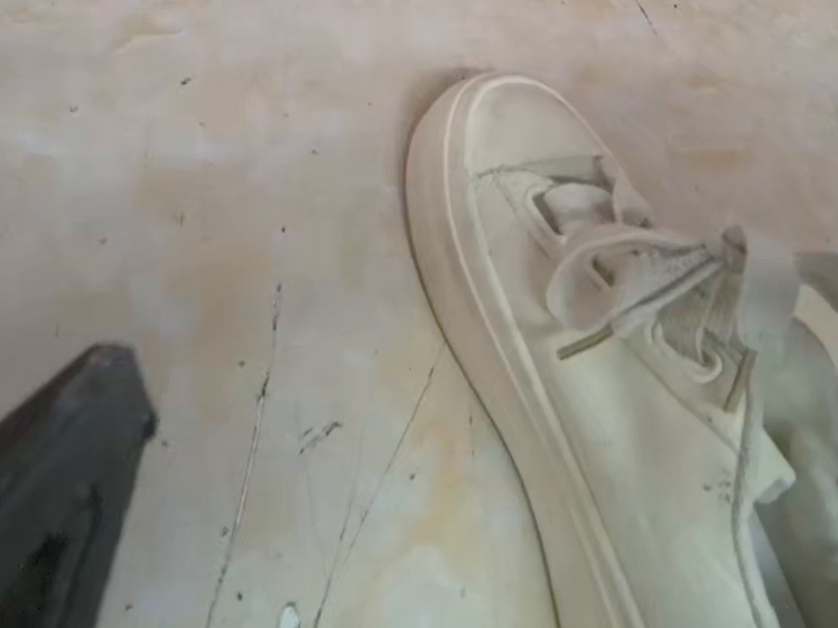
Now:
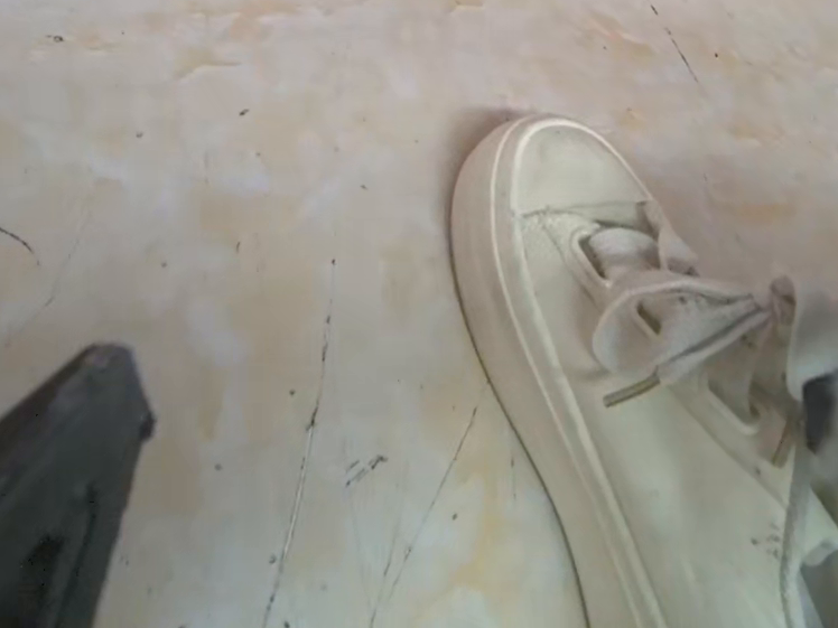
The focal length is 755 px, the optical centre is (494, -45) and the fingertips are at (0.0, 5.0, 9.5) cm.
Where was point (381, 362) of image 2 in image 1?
[334, 327]
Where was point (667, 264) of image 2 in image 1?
[621, 217]
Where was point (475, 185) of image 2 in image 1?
[429, 145]
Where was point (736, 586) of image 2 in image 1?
[689, 531]
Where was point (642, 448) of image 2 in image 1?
[595, 398]
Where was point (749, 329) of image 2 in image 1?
[701, 279]
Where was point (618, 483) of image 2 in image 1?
[573, 433]
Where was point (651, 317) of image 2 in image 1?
[605, 270]
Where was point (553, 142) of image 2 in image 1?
[509, 100]
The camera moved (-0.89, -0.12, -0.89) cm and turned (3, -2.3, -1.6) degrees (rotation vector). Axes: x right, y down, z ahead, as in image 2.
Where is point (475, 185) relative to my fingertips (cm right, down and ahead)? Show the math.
Same point in image 1: (429, 145)
Lens distortion: small
With the camera's turn undone = (429, 145) rotated by (-3, 2.3, 1.6) degrees = (453, 186)
Disparity in x = 453 − 475 = -22 px
Pixels from centre = 453 − 494 = -41 px
Depth = (focal length × move right − pixels from centre × move ahead) / disparity = (755 × (-0.89) − (-41) × (-0.89)) / (-22) = (-671.95 − 36.49) / (-22) = -708.44 / (-22) = 32.2 cm
Right of the camera ≈ -0.8 cm
Down from the camera ≈ 9.2 cm
From the fingertips = (right, down, depth) − fingertips = (-0.8, 9.2, 32.2) − (0.0, 5.0, 9.5) = (-0.8, 4.2, 22.7) cm
Between the fingers? no
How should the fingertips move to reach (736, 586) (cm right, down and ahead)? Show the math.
Same point in image 1: (689, 531)
Lens distortion: small
With the camera's turn undone = (689, 531) rotated by (-3, 2.3, 1.6) degrees = (713, 609)
Disparity in x = 713 − 736 = -23 px
Pixels from centre = 713 − 494 = 219 px
Depth = (focal length × move right − pixels from centre × move ahead) / disparity = (755 × (-0.89) − 219 × (-0.89)) / (-23) = (-671.95 − (-194.91)) / (-23) = -477.04 / (-23) = 20.7 cm
Right of the camera ≈ 6.6 cm
Down from the camera ≈ 16.2 cm
From the fingertips = (right, down, depth) − fingertips = (6.6, 16.2, 20.7) − (0.0, 5.0, 9.5) = (6.6, 11.2, 11.2) cm
Between the fingers? no
